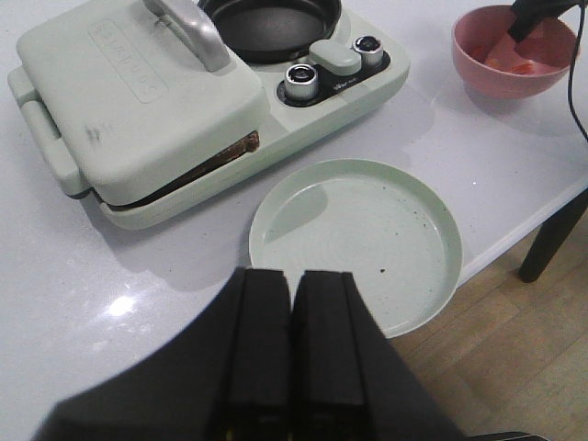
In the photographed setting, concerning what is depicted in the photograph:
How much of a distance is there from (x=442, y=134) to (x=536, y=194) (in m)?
0.112

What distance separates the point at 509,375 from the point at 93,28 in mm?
1149

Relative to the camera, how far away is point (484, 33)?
0.548 meters

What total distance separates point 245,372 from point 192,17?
1.176 ft

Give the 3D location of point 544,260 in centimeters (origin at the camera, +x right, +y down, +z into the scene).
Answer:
(62.7, 15.2, 114.2)

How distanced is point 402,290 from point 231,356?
32.1 centimetres

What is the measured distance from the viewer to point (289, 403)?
0.235 feet

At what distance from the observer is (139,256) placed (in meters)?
0.415

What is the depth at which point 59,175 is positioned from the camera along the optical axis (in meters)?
0.365

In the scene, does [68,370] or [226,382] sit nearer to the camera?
[226,382]

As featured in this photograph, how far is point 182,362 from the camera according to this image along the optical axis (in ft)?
0.247

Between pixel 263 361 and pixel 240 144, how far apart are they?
329 millimetres

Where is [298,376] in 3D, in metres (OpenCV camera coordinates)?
(0.001, 0.032, 0.082)

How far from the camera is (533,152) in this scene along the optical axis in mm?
476

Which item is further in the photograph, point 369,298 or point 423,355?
point 423,355

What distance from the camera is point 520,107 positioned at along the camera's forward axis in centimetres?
51.6

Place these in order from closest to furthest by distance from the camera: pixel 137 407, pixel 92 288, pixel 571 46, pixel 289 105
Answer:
pixel 137 407 < pixel 92 288 < pixel 289 105 < pixel 571 46

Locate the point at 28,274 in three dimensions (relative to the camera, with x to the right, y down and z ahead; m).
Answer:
(-0.238, 0.066, 0.407)

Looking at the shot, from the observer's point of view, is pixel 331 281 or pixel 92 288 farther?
pixel 92 288

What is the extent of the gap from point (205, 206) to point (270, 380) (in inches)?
15.05

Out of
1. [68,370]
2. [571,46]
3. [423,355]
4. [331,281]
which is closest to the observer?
[331,281]

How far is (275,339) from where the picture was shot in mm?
86

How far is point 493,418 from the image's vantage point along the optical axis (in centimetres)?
105.3
